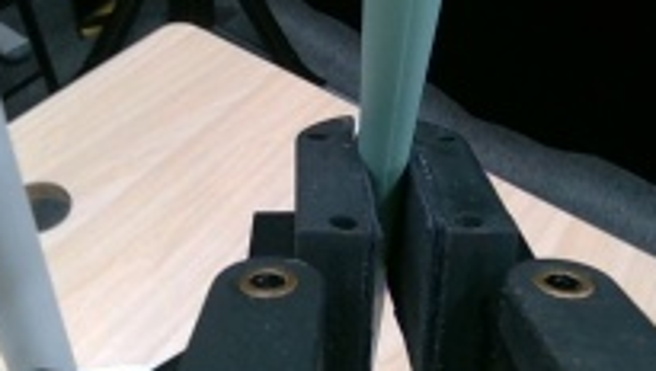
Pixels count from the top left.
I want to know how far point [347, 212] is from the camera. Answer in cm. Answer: Around 8.6 cm.
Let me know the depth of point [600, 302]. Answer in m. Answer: Around 0.072 m.
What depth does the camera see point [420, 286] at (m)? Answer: Around 0.088 m.
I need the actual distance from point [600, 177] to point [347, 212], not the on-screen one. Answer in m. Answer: Around 1.467 m.
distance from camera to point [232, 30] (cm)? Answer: Around 183.2 cm.
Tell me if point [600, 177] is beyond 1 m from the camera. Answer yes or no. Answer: Yes.
